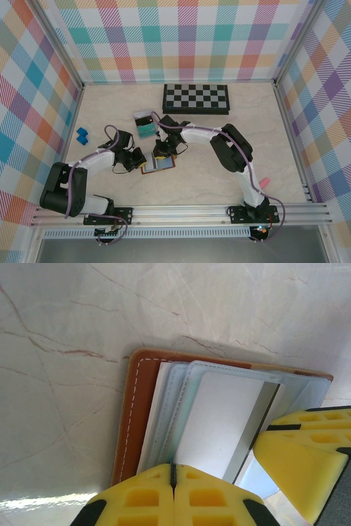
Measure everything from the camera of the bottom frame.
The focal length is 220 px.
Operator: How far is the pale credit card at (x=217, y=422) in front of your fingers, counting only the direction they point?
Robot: Around 18 millimeters forward.
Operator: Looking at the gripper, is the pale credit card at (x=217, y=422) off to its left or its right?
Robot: The answer is right.
